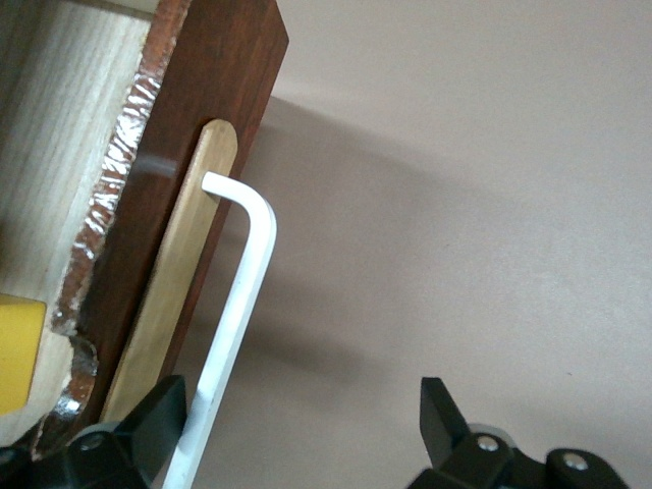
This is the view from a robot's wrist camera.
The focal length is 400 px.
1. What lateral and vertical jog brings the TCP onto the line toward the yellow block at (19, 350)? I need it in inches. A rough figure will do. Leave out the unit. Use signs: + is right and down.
-6, +0
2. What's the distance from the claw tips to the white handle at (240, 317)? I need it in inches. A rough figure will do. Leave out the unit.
2
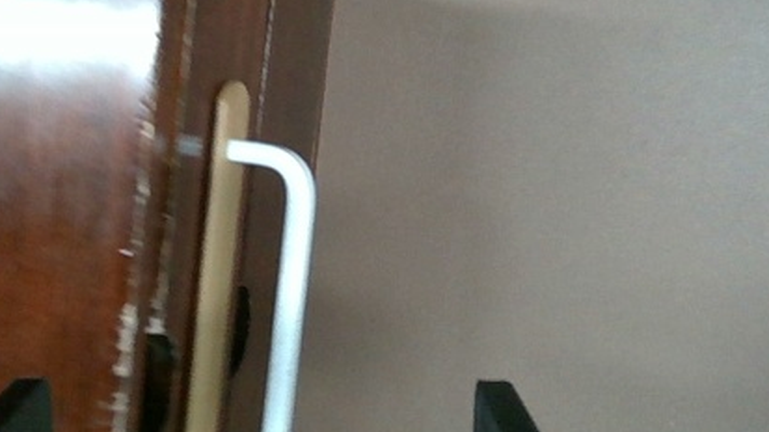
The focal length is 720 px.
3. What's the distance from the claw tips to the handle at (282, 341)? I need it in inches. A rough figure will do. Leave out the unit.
3
